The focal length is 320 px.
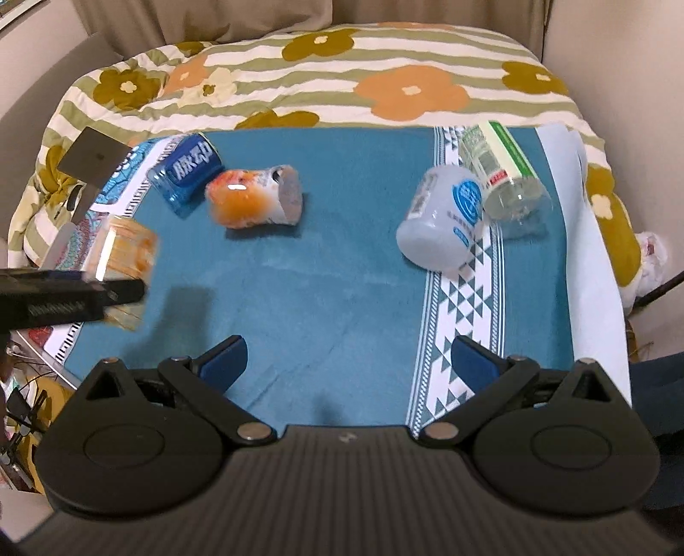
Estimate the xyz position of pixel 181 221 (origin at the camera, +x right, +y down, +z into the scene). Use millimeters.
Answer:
(-199, -52, 348)

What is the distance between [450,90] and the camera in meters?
0.694

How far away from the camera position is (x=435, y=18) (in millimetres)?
1019

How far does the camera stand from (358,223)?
1.008 ft

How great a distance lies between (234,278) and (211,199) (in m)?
0.080

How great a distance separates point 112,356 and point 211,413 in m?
0.315

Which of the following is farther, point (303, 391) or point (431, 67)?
point (431, 67)

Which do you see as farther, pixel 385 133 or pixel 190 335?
pixel 385 133

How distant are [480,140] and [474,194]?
0.234 feet

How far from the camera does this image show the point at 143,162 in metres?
0.434

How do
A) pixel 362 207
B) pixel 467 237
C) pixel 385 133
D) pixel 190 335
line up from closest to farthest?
pixel 467 237 < pixel 190 335 < pixel 362 207 < pixel 385 133

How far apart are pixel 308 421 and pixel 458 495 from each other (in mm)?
207

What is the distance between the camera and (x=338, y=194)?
329mm

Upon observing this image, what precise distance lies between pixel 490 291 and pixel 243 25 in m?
1.563

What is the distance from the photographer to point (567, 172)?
269 millimetres

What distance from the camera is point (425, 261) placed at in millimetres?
258

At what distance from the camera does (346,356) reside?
0.246 m

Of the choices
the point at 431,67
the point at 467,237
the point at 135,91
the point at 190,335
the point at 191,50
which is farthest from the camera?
the point at 191,50

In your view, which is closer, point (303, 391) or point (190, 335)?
point (303, 391)

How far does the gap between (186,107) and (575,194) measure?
1056 mm

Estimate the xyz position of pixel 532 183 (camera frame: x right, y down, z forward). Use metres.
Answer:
(0.160, -0.070, 0.235)

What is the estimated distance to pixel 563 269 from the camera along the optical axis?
0.816 feet

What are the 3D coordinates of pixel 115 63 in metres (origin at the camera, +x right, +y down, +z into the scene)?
(-1.259, -1.099, 1.124)
